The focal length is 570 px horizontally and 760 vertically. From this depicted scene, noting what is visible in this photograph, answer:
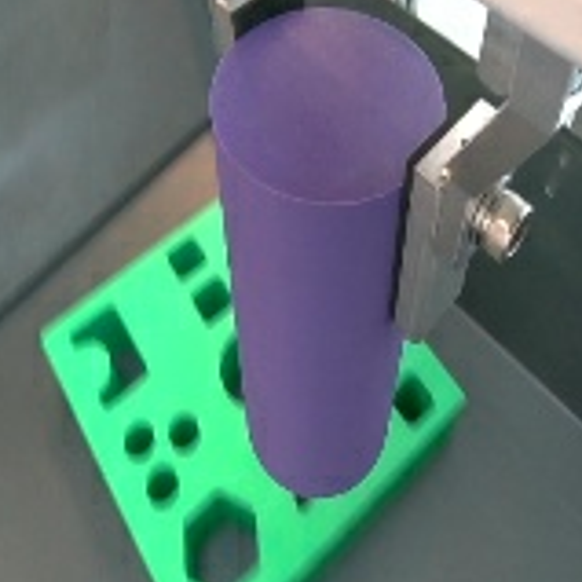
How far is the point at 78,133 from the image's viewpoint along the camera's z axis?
54.1cm

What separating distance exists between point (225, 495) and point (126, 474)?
0.070 metres

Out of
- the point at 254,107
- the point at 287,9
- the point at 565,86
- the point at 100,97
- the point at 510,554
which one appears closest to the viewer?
the point at 565,86

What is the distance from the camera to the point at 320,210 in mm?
109

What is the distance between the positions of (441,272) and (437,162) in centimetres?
2.2

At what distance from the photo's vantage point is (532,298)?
1.471 feet

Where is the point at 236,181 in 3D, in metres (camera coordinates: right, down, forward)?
(-0.011, -0.016, 0.117)

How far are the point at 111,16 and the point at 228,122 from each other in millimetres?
495

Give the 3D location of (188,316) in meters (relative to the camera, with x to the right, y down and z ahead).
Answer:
(-0.079, 0.015, 0.447)

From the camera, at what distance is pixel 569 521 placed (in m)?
0.418

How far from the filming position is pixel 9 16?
1.694ft

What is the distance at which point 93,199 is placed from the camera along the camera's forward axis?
0.546 meters

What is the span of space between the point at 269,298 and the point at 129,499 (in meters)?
0.293

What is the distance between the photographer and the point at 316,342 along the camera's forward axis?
137 mm

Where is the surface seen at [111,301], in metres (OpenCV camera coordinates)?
(-0.141, 0.007, 0.455)

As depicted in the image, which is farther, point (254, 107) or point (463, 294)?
point (463, 294)

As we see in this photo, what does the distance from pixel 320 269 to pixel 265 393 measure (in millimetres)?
50

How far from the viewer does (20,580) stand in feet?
1.356

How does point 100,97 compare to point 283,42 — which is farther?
point 100,97

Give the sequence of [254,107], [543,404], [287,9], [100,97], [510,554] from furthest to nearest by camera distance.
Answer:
[100,97] > [543,404] > [510,554] > [287,9] > [254,107]

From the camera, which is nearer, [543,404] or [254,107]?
[254,107]

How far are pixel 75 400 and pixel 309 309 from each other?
336 millimetres

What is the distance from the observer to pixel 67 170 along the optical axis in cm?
53.6
